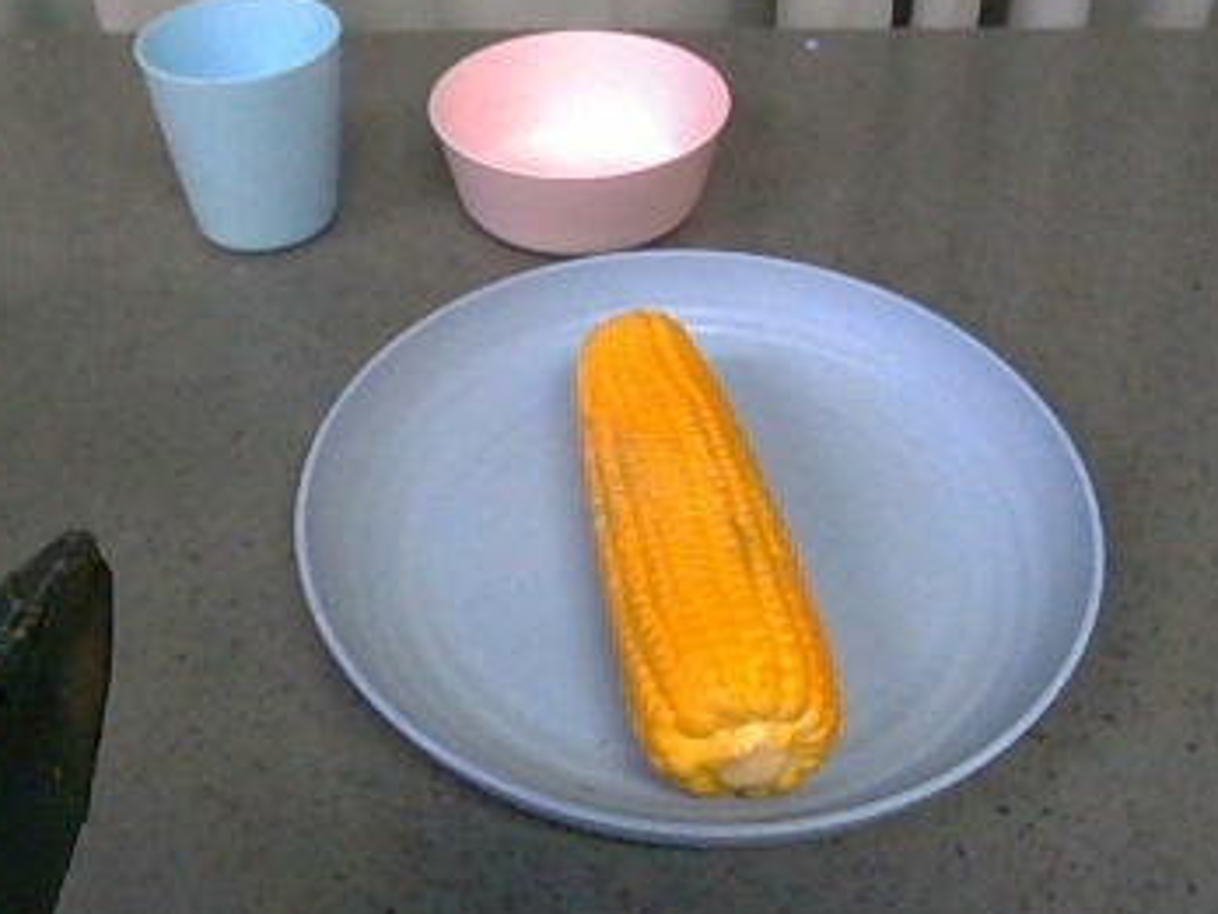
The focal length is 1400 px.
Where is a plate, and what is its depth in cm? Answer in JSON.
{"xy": [929, 481], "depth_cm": 42.0}
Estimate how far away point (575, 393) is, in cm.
45.4
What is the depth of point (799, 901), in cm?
31.9
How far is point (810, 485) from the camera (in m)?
0.42
